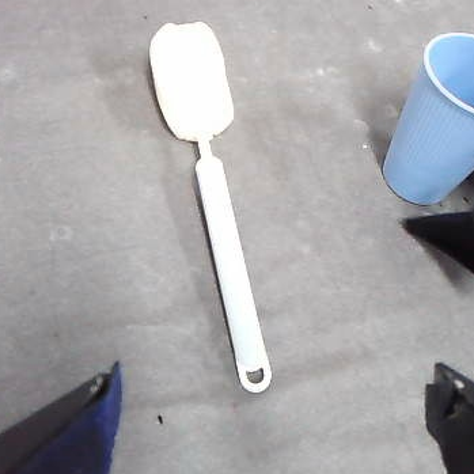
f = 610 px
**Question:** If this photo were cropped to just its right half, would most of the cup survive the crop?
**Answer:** yes

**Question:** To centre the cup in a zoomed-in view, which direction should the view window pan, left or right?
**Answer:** right

